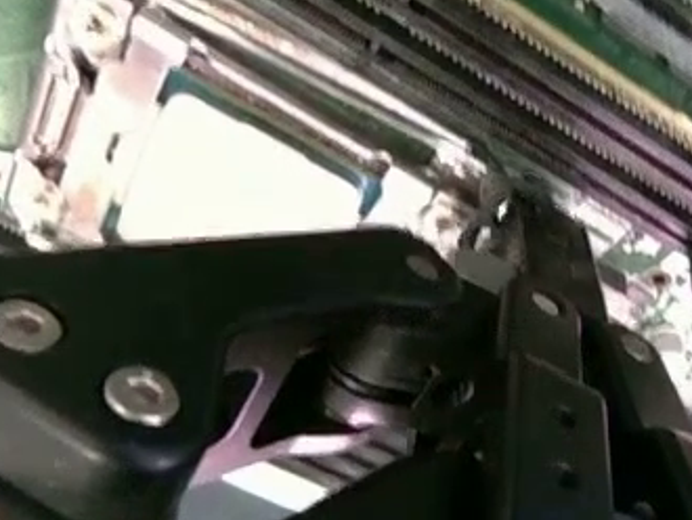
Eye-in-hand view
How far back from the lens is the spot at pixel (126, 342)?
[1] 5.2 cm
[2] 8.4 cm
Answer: 2
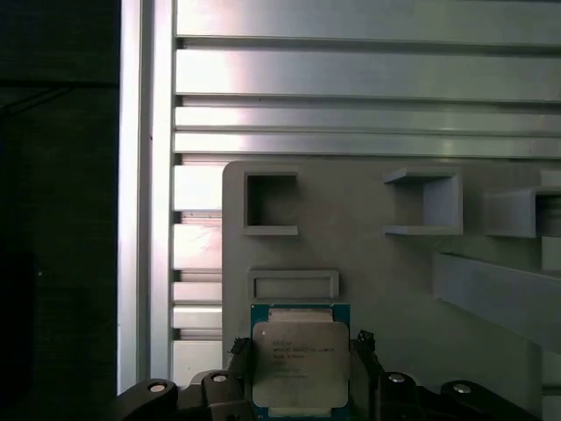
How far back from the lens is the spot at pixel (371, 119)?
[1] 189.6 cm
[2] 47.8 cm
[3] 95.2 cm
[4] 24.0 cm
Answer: 4
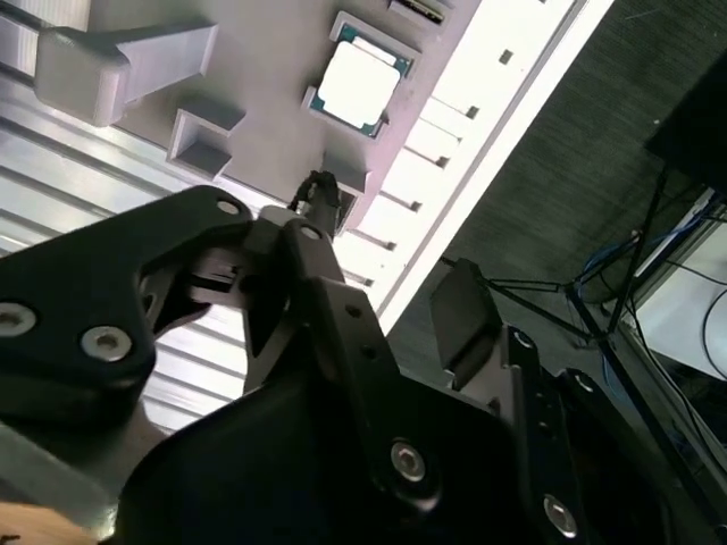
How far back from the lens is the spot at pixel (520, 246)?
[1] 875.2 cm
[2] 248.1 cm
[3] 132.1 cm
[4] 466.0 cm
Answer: 3
